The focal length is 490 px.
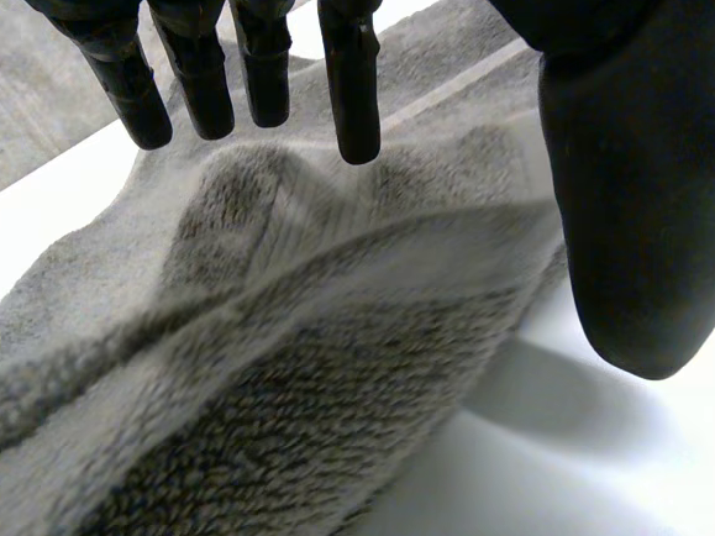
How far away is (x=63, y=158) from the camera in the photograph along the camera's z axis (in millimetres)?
614

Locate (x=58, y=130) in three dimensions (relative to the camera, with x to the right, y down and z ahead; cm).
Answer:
(-38.9, -17.9, 62.7)

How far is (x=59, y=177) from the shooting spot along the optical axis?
0.573 meters

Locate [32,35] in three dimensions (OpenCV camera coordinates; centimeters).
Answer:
(-39.5, -28.4, 58.8)

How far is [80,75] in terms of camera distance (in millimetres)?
630

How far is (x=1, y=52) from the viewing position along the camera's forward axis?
57.3cm

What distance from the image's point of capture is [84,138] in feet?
2.119

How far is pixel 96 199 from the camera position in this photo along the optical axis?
508 mm

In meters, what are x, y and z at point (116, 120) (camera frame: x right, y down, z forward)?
(-0.333, -0.204, 0.668)

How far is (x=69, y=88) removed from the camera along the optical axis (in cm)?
62.5

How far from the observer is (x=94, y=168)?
22.25 inches

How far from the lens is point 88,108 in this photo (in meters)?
0.644
